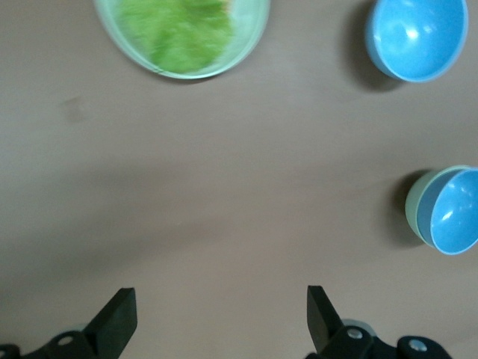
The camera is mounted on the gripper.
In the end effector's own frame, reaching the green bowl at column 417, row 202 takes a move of twenty-seven centimetres to the right, one centimetre up and twenty-seven centimetres forward.
